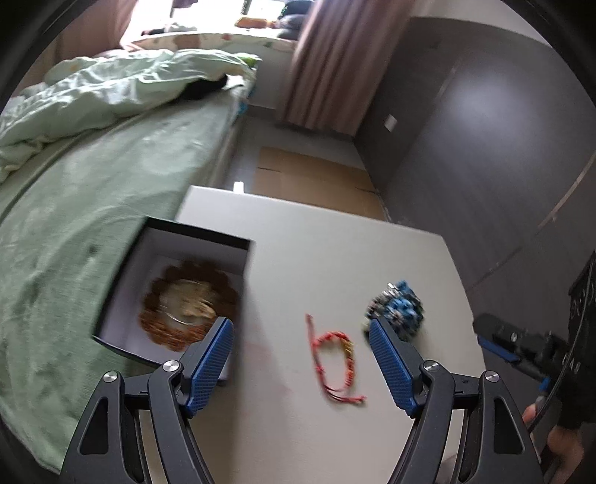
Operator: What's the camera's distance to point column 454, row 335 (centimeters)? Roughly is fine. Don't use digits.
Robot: twenty-five centimetres
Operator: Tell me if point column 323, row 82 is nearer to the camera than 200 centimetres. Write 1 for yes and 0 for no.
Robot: 1
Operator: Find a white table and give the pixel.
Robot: column 335, row 257
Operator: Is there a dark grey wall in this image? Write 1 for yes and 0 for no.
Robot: 1
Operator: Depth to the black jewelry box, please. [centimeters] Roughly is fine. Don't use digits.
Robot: seventeen centimetres
